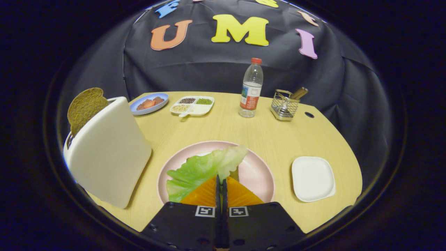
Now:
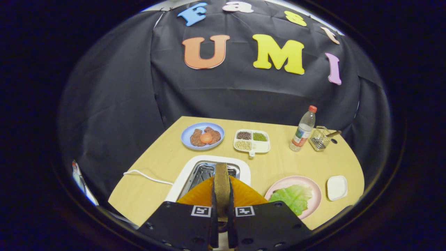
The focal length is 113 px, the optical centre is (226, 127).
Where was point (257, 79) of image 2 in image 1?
[216, 52]
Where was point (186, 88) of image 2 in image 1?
[150, 67]
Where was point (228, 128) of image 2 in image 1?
[177, 96]
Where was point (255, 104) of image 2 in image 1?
[212, 76]
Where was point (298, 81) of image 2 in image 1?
[262, 52]
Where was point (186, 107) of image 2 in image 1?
[150, 85]
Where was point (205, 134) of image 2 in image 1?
[150, 102]
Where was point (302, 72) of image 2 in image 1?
[266, 44]
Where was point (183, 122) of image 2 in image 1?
[142, 98]
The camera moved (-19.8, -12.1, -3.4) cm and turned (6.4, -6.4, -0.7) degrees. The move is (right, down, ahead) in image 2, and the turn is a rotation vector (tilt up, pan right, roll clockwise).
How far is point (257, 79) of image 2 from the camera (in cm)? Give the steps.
In image 1: (216, 52)
Lens distortion: too large to triangulate
Depth: about 62.6 cm
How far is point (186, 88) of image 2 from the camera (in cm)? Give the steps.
In image 1: (150, 67)
Lens distortion: too large to triangulate
Depth: about 66.8 cm
